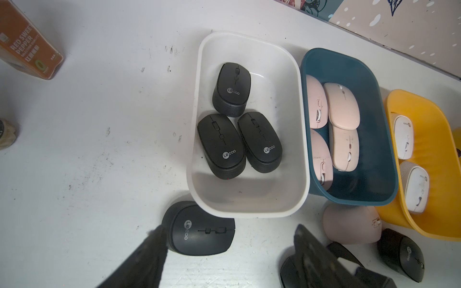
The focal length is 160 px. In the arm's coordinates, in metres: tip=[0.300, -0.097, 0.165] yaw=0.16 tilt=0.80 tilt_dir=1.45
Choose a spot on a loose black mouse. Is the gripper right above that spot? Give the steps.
Loose black mouse: at (199, 232)
Spot straight below the gripper: (207, 214)
Error right in the image ≈ -0.004 m
Error up in the image ≈ -0.023 m
Image right, in the arm's axes = (cos(yaw), sin(yaw)) = (cos(0.16), sin(0.16)) = (0.987, 0.159)
Image up, in the arm's axes = (-sin(yaw), cos(yaw)) = (-0.159, 0.987)
Move = error right × image right + error up × image up = -0.004 × (0.987, 0.159) + (-0.023) × (-0.159, 0.987) = (0.000, -0.023) m
New position = tip + move = (0.300, -0.097) + (0.000, -0.023) = (0.300, -0.120) m
Length of the move = √(0.000² + (-0.023)²) = 0.023 m
Lined up (within 0.02 m)? 0.023 ≥ 0.02, so no
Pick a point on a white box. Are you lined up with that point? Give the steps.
White box: at (196, 99)
Spot straight below the gripper: (207, 214)
Error right in the image ≈ -0.019 m
Error up in the image ≈ 0.127 m
Image right, in the arm's axes = (cos(yaw), sin(yaw)) = (cos(0.16), sin(0.16)) = (0.987, 0.159)
Image up, in the arm's axes = (-sin(yaw), cos(yaw)) = (-0.159, 0.987)
Move = error right × image right + error up × image up = -0.019 × (0.987, 0.159) + 0.127 × (-0.159, 0.987) = (-0.039, 0.122) m
New position = tip + move = (0.300, -0.097) + (-0.039, 0.122) = (0.261, 0.025) m
Length of the move = √((-0.039)² + 0.122²) = 0.128 m
Lined up (within 0.02 m)? 0.128 ≥ 0.02, so no
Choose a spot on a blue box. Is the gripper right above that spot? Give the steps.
Blue box: at (374, 140)
Spot straight below the gripper: (207, 214)
Error right in the image ≈ 0.304 m
Error up in the image ≈ 0.106 m
Image right, in the arm's axes = (cos(yaw), sin(yaw)) = (cos(0.16), sin(0.16)) = (0.987, 0.159)
Image up, in the arm's axes = (-sin(yaw), cos(yaw)) = (-0.159, 0.987)
Move = error right × image right + error up × image up = 0.304 × (0.987, 0.159) + 0.106 × (-0.159, 0.987) = (0.283, 0.153) m
New position = tip + move = (0.300, -0.097) + (0.283, 0.153) = (0.583, 0.056) m
Length of the move = √(0.283² + 0.153²) = 0.322 m
Lined up (within 0.02 m)? 0.322 ≥ 0.02, so no
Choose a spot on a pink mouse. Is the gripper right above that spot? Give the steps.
Pink mouse: at (349, 224)
Spot straight below the gripper: (207, 214)
Error right in the image ≈ 0.230 m
Error up in the image ≈ -0.025 m
Image right, in the arm's axes = (cos(yaw), sin(yaw)) = (cos(0.16), sin(0.16)) = (0.987, 0.159)
Image up, in the arm's axes = (-sin(yaw), cos(yaw)) = (-0.159, 0.987)
Move = error right × image right + error up × image up = 0.230 × (0.987, 0.159) + (-0.025) × (-0.159, 0.987) = (0.231, 0.012) m
New position = tip + move = (0.300, -0.097) + (0.231, 0.012) = (0.531, -0.085) m
Length of the move = √(0.231² + 0.012²) = 0.231 m
Lined up (within 0.02 m)? 0.231 ≥ 0.02, so no
